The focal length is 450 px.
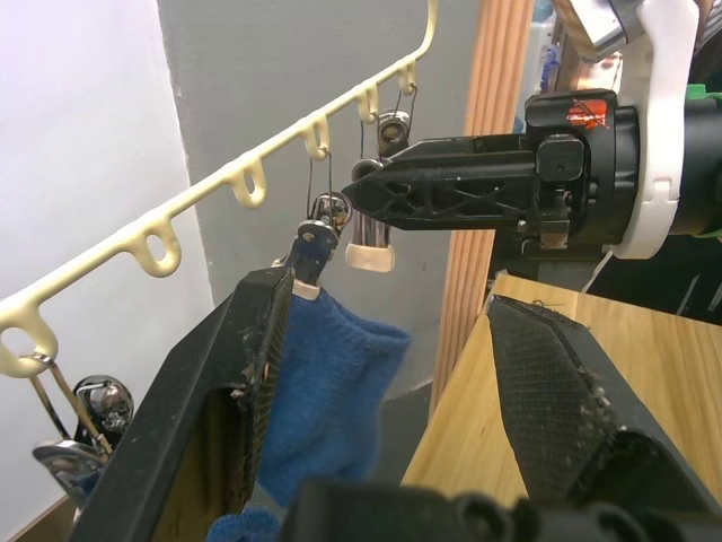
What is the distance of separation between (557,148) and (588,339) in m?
0.078

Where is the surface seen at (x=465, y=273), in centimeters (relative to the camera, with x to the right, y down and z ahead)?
(14.9, 0.2, 61.3)

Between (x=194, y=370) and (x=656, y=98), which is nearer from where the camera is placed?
(x=194, y=370)

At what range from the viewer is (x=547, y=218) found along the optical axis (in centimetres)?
14.5

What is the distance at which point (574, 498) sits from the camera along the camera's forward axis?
6.6 centimetres

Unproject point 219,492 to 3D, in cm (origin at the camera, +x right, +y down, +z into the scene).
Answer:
(-2.1, 3.4, 6.7)

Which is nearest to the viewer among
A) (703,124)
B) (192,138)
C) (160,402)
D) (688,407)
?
(160,402)

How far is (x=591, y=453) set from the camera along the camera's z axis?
0.208ft

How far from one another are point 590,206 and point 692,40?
0.170ft

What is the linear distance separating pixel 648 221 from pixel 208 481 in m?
0.145

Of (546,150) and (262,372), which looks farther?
(546,150)

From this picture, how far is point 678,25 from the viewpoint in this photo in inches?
4.76

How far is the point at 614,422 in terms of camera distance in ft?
0.200

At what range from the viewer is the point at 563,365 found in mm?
72

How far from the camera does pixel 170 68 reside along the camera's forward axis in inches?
30.25

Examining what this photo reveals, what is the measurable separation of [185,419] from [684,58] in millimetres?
156

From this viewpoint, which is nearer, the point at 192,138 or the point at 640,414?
the point at 640,414

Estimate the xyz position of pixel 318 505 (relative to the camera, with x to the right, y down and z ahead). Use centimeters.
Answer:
(-0.4, 2.4, 4.6)

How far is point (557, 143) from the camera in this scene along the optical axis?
13.3 centimetres

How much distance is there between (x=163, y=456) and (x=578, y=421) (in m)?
0.059

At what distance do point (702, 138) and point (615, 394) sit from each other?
107 mm

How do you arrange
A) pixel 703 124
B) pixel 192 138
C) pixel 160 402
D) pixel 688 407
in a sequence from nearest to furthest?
1. pixel 160 402
2. pixel 703 124
3. pixel 688 407
4. pixel 192 138

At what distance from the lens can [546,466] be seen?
74 mm
